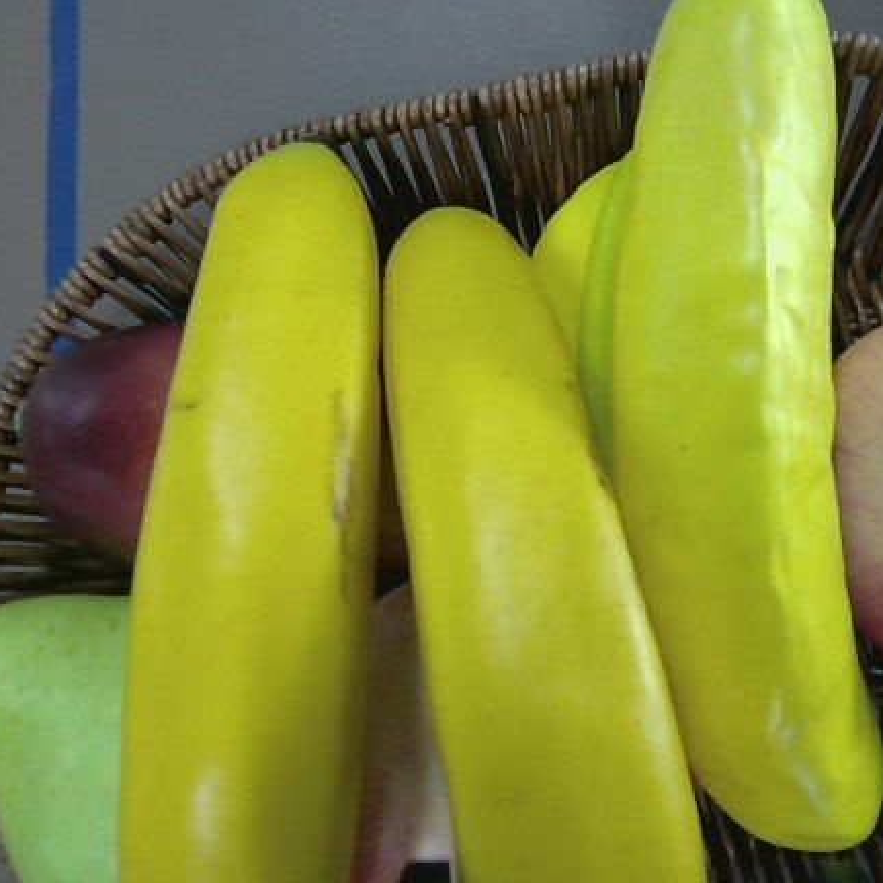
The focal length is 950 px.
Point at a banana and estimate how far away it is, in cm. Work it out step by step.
Position in the image: (253, 584)
Opposite edges: (146, 508), (373, 522)
Span in pixels = sqrt((373 - 146)**2 + (522 - 508)**2) = 227 px
Physical span ~ 3.8 cm
Distance = focal length * physical span / span in pixels = 950 * 3.8 / 227 = 15.9 cm
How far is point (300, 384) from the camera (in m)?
0.165
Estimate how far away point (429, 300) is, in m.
0.178
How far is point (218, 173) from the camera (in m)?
0.241
